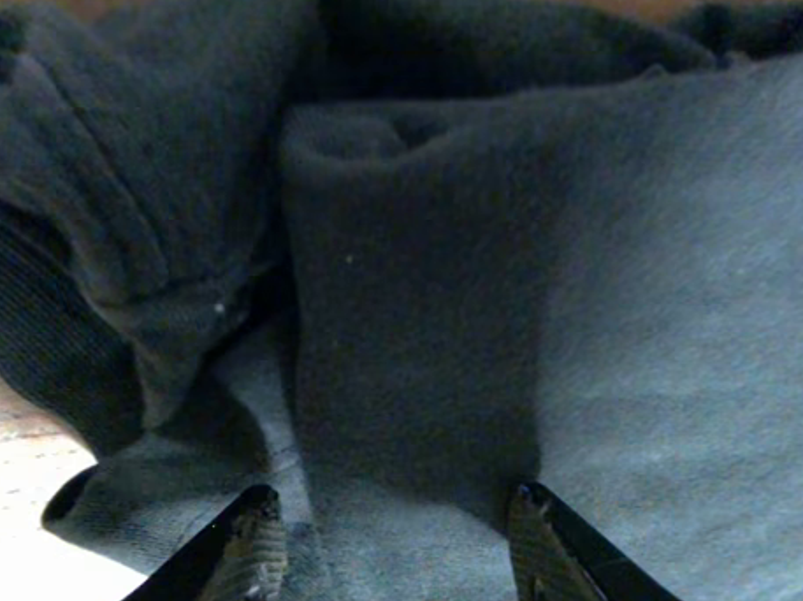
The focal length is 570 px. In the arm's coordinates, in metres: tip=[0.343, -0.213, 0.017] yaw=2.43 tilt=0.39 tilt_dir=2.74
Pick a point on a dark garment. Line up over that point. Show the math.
Dark garment: pixel (594, 215)
Going straight down, the gripper lands at: (389, 507)
Error right in the image ≈ 0.029 m
Error up in the image ≈ 0.049 m
Image right, in the arm's axes = (cos(yaw), sin(yaw)) = (cos(2.43), sin(2.43)) = (-0.757, 0.653)
Image up, in the arm's axes = (-sin(yaw), cos(yaw)) = (-0.653, -0.757)
Move = error right * image right + error up * image up = 0.029 * (-0.757, 0.653) + 0.049 * (-0.653, -0.757) = (-0.054, -0.018) m
Goal = tip + move = (0.343, -0.213) + (-0.054, -0.018) = (0.289, -0.231) m
Length of the move = sqrt((-0.054)^2 + (-0.018)^2) = 0.057 m
Lined up before the move (within 0.02 m)? 0.057 >= 0.02, so no
